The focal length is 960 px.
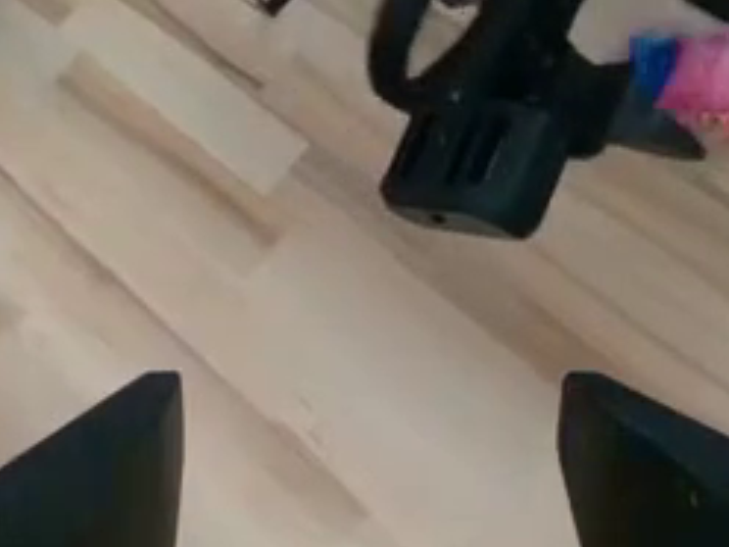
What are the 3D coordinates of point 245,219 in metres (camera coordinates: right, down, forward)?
(-0.071, -0.032, 0.558)

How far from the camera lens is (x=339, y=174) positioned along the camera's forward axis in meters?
0.56

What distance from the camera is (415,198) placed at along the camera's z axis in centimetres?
27.1

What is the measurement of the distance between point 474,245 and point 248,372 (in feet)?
0.47

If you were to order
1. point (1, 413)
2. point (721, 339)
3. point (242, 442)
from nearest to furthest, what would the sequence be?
point (721, 339) < point (242, 442) < point (1, 413)

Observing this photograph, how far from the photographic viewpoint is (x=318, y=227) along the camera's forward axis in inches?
21.54

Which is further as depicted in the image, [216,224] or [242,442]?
[216,224]

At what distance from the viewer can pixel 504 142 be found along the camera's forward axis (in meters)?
0.26

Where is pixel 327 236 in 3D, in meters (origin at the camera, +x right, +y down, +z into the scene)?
(-0.022, -0.021, 0.545)

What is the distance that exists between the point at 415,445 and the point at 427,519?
0.121 feet

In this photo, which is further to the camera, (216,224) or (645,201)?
(216,224)

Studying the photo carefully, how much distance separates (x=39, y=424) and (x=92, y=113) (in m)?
0.20

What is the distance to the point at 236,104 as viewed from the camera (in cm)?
58.4

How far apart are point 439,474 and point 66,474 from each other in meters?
0.43

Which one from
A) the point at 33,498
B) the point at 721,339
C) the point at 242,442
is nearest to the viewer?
the point at 33,498

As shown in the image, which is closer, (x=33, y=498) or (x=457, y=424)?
(x=33, y=498)

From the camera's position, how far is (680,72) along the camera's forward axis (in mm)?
337

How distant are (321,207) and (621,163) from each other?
166 mm

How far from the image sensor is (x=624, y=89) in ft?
0.91

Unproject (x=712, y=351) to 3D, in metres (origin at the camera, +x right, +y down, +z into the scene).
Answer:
(0.170, 0.038, 0.485)

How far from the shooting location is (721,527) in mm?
77

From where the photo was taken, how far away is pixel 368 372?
0.52 metres
